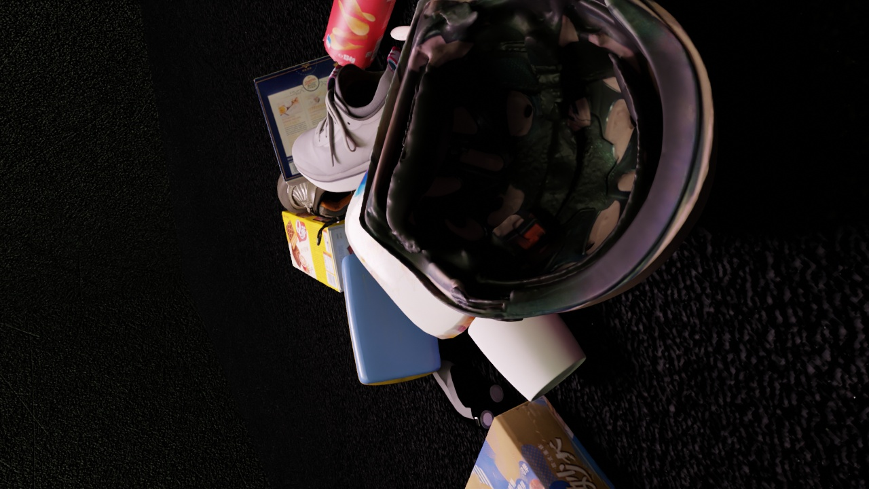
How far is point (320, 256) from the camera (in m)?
1.044
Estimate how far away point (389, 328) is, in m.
0.759
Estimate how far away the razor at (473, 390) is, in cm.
77.8
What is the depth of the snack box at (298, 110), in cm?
82.1
